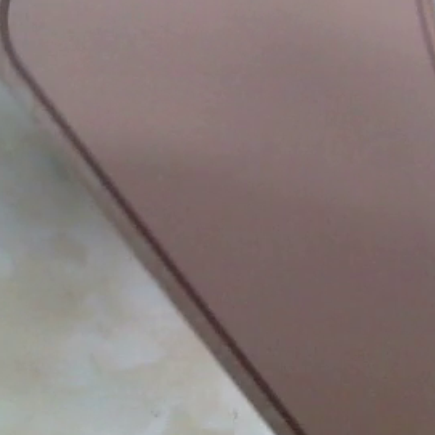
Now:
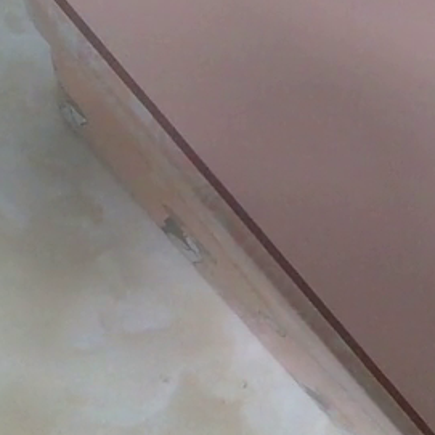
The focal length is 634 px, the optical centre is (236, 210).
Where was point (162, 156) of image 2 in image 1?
[113, 224]
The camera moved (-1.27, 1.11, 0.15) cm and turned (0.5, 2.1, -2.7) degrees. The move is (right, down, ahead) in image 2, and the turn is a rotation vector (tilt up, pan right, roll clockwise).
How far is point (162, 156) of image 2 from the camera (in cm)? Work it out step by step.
Same point in image 1: (113, 224)
Lens distortion: small
Corrected for the turn = (113, 224) rotated by (-0.5, -2.1, 2.7) degrees = (88, 223)
Shift in x = 88 - 162 = -74 px
Pixels from centre = 88 - 236 = -148 px
Depth = (focal length * move right - pixels from centre * move ahead) / shift = (634 * (-1.27) - (-148) * 0.15) / (-74) = (-805.18 - (-22.2)) / (-74) = -782.98 / (-74) = 10.6 cm
